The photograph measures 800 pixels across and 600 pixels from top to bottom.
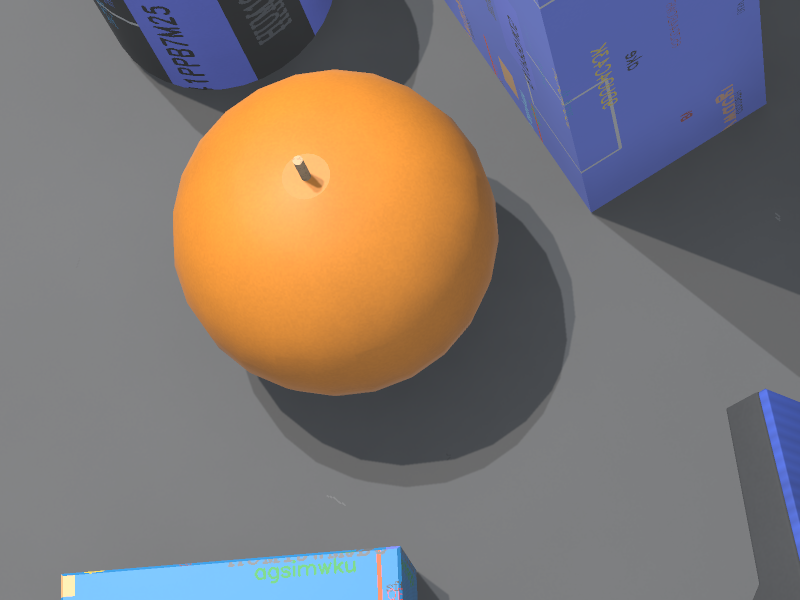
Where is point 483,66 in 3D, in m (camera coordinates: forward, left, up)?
(0.715, -0.023, 0.065)

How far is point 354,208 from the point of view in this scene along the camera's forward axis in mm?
624

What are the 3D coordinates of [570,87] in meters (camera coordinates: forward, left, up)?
(0.621, -0.041, 0.052)

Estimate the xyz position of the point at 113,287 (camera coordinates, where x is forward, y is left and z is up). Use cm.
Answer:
(71.1, 8.0, 0.3)

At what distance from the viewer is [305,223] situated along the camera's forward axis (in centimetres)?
62.4

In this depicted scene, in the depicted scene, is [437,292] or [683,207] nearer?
[437,292]

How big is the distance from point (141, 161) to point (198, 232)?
0.09 meters

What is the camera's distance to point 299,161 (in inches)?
24.30

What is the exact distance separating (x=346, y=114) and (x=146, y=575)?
12.8 cm

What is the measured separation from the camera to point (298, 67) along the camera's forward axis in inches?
28.51

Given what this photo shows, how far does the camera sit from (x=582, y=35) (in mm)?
600

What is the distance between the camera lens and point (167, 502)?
68.7 cm

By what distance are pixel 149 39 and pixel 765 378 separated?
18.9 centimetres

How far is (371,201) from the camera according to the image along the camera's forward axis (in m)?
0.62

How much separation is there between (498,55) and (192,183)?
9.5 cm

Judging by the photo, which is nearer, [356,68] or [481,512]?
[481,512]

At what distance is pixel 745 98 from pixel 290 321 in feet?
0.47

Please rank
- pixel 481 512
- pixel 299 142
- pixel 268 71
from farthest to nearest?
1. pixel 268 71
2. pixel 481 512
3. pixel 299 142

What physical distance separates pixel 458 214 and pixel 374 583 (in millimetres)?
95

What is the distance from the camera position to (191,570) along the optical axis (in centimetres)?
65.0

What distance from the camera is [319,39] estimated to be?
0.73m

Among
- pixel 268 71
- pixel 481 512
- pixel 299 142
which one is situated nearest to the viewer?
pixel 299 142
